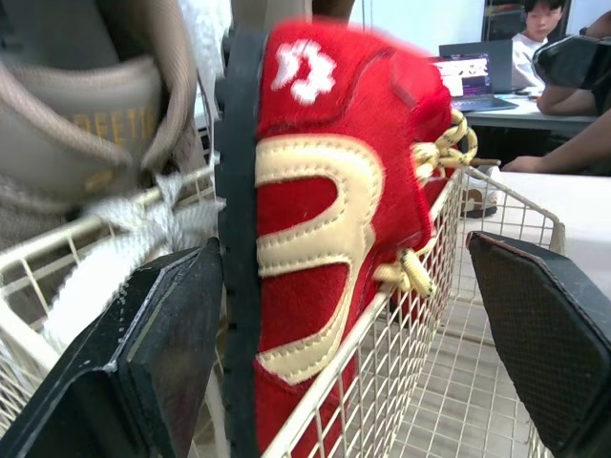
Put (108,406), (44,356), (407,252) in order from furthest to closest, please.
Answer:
(407,252) > (44,356) > (108,406)

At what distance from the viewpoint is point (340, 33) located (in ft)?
0.309

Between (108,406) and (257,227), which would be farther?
(257,227)

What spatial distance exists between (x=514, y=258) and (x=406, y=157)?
38 millimetres

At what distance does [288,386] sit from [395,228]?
55mm

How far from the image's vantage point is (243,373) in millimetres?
109

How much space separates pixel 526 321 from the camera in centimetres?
7.4

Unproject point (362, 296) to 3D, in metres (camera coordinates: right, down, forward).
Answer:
(0.016, 0.022, 0.116)

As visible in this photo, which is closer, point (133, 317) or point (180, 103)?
point (133, 317)

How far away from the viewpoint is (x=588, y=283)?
0.220ft

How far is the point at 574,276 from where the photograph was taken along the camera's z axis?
0.069 meters

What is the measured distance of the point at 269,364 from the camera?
107 millimetres

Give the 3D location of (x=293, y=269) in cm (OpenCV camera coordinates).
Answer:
(-0.4, 1.2, 9.9)

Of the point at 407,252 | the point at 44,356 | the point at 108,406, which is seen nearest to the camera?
the point at 108,406

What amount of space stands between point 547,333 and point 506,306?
15mm

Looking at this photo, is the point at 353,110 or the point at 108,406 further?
the point at 353,110

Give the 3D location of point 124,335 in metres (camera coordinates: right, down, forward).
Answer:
(-0.030, 0.018, 0.059)

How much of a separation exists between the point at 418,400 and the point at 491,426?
0.046 m

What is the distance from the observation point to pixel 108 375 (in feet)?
0.180

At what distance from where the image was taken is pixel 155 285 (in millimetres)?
69

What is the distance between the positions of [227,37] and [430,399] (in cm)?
25.7

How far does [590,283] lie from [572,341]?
0.013 meters

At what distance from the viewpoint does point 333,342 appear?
0.105 m
